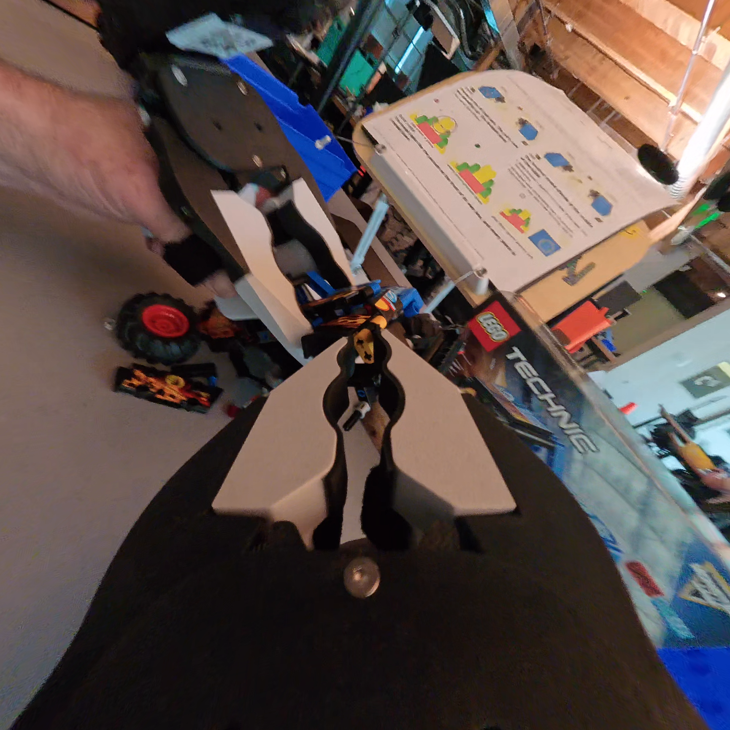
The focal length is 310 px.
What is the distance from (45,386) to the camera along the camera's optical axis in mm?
182

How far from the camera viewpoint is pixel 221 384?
0.26 meters

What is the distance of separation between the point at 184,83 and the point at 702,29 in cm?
496.2

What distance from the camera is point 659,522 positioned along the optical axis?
0.20 meters

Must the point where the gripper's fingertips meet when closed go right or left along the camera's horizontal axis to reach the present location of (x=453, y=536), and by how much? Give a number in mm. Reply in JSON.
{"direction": "right", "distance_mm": 16}

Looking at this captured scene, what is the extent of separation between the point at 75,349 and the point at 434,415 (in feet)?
0.80

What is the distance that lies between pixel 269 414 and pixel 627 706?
8.2cm

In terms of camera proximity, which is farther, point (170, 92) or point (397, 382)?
point (170, 92)

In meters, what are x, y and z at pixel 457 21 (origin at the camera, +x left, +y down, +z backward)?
(-1.453, -5.419, -4.826)

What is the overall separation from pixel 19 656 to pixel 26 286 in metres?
0.21

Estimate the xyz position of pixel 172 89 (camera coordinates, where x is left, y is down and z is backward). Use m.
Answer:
(0.084, -0.120, -0.134)

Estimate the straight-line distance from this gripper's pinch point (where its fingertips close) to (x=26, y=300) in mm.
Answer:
230

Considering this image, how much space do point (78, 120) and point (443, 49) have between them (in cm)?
257.2

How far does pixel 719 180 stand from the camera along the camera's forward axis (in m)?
3.47

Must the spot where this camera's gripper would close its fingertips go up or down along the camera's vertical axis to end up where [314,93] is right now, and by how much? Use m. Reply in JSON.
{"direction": "up", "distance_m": 0.813}

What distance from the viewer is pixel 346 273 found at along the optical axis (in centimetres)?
21.4

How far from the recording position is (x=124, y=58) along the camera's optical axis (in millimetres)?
141

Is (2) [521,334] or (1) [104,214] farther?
(2) [521,334]

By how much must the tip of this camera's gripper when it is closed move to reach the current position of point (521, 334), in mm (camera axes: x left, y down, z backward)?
(-117, -8, -77)

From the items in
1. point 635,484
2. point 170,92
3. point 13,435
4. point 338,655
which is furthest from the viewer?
point 635,484

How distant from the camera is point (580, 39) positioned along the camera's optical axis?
469.3 centimetres

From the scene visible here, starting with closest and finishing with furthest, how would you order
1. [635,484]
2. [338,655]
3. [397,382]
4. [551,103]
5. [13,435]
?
[338,655] < [397,382] < [13,435] < [635,484] < [551,103]

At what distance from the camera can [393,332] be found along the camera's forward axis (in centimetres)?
17.3

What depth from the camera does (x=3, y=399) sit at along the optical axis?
6.59 inches

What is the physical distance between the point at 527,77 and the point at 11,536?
2.249 feet

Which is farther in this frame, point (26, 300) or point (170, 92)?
point (26, 300)

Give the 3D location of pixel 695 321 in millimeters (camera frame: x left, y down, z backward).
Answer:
(-5251, -691, -4865)
